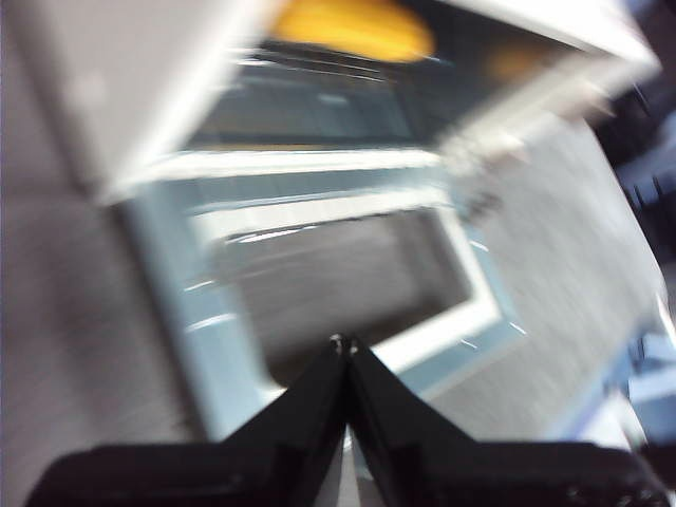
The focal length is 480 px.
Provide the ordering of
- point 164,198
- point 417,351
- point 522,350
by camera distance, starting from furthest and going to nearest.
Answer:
point 522,350 > point 417,351 > point 164,198

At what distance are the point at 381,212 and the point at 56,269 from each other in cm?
25.4

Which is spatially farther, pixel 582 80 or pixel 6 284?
pixel 582 80

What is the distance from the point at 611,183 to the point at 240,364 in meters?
0.804

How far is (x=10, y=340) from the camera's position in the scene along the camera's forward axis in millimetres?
222

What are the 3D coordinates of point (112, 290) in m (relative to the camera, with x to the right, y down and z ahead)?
(-0.125, 0.020, 0.258)

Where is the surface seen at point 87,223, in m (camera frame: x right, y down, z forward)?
(-0.141, -0.017, 0.263)

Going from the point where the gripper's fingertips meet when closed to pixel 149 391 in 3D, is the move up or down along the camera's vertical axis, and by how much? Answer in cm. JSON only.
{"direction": "down", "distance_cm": 4.2}

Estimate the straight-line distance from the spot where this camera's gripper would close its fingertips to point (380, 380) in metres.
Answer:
0.024

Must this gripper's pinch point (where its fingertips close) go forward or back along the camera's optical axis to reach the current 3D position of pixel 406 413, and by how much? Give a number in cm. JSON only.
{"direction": "back", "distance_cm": 3.6}

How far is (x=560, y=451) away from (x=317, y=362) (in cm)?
6.4

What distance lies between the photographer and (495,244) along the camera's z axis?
1.727ft

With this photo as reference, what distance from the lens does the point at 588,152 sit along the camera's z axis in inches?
33.12

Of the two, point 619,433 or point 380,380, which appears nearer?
point 380,380

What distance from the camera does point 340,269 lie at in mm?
365

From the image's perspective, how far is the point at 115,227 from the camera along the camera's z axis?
0.271 m

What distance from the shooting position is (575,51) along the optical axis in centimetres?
31.7

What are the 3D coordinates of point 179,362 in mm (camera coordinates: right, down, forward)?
(-92, 60, 266)

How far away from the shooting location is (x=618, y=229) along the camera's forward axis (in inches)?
31.10

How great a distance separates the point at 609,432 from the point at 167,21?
0.584 metres

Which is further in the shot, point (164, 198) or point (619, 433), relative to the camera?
point (619, 433)

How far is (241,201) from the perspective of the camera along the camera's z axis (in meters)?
0.327

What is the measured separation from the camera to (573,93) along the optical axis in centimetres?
35.7

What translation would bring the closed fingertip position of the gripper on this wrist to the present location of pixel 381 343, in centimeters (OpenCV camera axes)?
(2.2, 2.9, 19.0)

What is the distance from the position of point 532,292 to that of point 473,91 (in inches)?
10.17

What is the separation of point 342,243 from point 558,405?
292 millimetres

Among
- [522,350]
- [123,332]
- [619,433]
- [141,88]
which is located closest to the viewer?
[141,88]
